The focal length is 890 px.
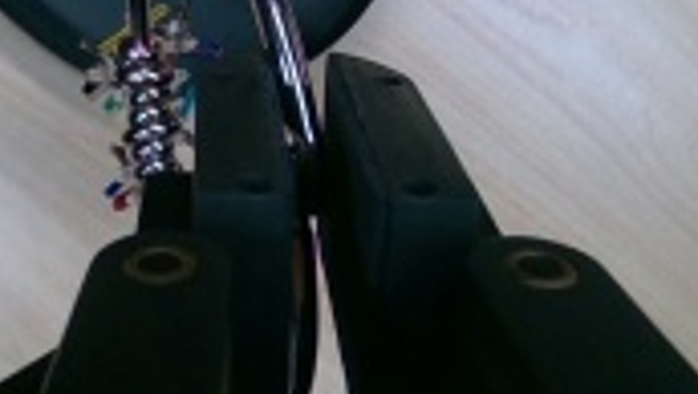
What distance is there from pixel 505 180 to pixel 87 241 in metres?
0.160

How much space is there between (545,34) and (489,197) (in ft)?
0.215

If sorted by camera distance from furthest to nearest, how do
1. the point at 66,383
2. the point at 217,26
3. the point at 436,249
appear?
the point at 217,26 → the point at 436,249 → the point at 66,383

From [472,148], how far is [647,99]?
71mm

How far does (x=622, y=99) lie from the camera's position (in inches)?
13.96

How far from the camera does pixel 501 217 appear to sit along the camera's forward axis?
353 mm

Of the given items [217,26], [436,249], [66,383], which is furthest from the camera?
[217,26]

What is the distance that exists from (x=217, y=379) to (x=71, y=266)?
27.7cm

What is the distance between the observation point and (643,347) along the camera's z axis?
67 mm

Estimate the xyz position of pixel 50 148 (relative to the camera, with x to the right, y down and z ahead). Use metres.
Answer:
(-0.109, -0.017, 0.312)

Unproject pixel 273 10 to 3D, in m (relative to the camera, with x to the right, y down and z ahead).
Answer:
(-0.010, -0.023, 0.109)

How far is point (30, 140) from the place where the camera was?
310 mm

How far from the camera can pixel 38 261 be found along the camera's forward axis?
31.9cm

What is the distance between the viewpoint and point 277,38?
109mm

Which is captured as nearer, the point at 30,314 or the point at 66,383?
the point at 66,383

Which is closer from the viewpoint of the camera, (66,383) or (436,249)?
(66,383)

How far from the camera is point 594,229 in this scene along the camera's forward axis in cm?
36.1

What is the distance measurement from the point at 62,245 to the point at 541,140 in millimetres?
186

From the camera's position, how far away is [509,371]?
0.067 meters

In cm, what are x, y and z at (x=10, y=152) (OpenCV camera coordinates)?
(-12.4, -1.6, 31.0)

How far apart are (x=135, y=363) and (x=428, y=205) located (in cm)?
3.0

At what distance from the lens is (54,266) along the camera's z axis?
0.320 meters
